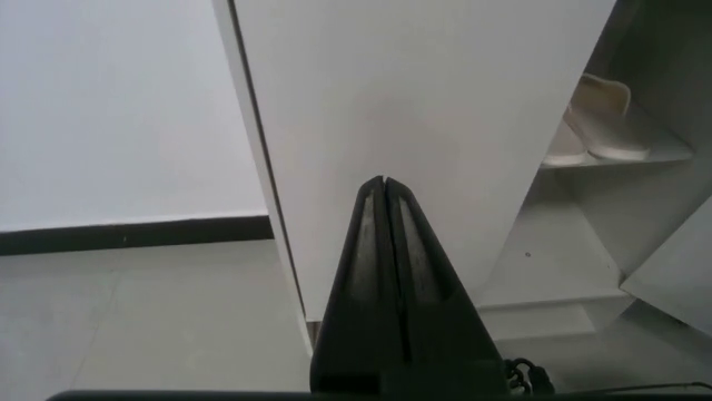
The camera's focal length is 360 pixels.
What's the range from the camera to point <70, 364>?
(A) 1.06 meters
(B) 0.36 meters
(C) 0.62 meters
C
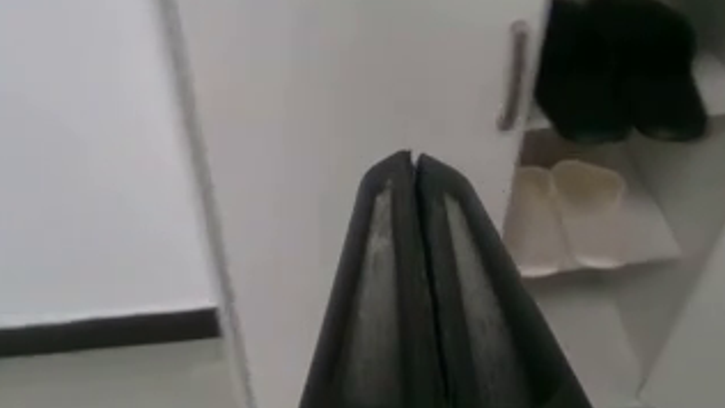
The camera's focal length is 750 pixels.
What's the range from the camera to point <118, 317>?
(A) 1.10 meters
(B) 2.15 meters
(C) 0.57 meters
A
